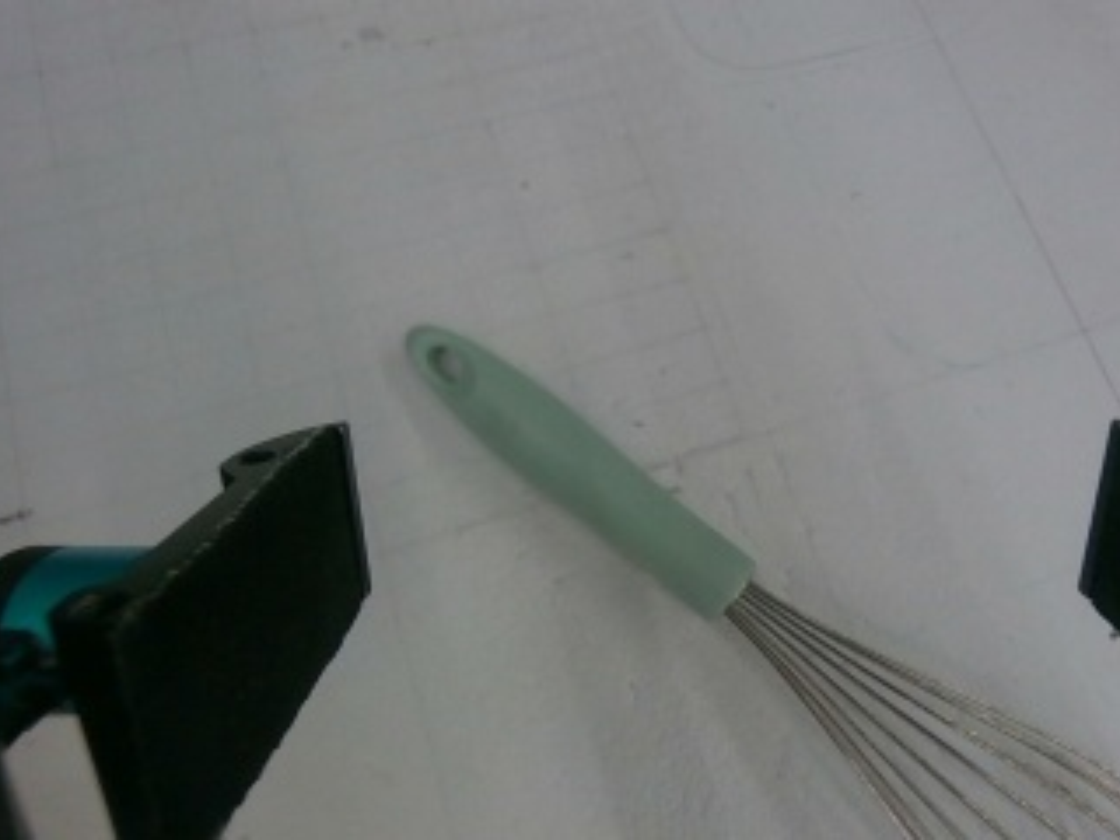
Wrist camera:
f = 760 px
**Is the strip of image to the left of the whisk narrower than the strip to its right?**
no

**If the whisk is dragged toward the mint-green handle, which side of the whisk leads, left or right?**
left

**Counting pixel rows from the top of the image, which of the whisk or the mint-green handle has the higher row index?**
the whisk

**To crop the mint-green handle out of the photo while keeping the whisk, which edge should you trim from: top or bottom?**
top

